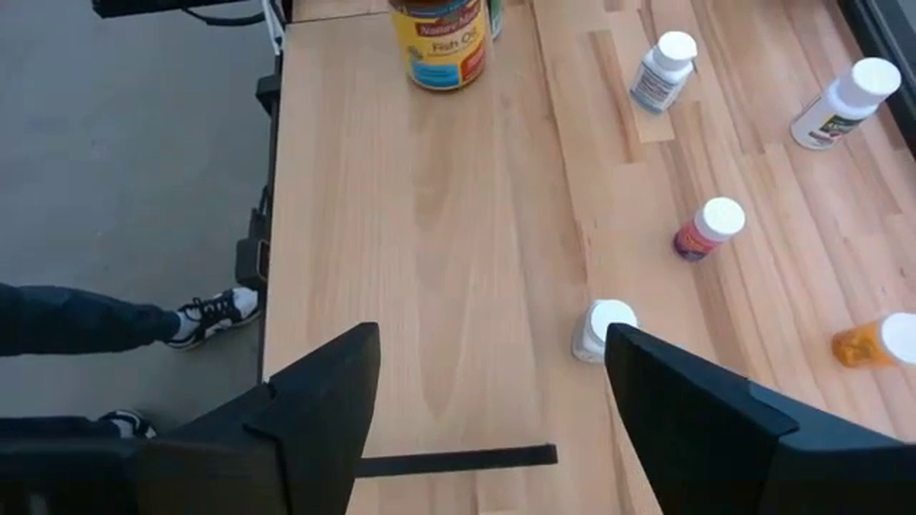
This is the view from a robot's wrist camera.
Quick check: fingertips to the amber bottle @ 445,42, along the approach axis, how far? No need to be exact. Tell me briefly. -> The amber bottle @ 445,42: 29 cm.
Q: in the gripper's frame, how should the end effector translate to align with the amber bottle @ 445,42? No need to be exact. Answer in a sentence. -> You'd go 2 cm left and 9 cm up.
